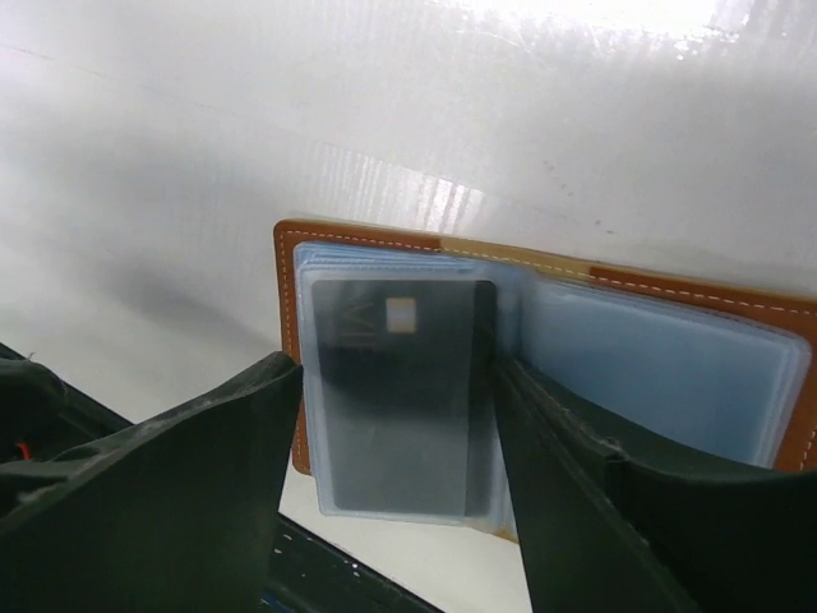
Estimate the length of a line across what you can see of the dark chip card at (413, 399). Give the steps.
Real size ~ 5.1 cm
Edges: (323, 399), (483, 399)
Apparent size = 483 - 323 = 160 px
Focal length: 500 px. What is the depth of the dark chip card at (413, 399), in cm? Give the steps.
Distance = focal length * real size / apparent size = 500 * 5.1 / 160 = 15.9 cm
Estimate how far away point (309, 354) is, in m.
0.159
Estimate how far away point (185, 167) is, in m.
0.181
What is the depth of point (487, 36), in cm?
12.5
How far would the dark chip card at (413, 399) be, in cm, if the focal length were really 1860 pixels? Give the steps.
Distance = focal length * real size / apparent size = 1860 * 5.1 / 160 = 59.3 cm
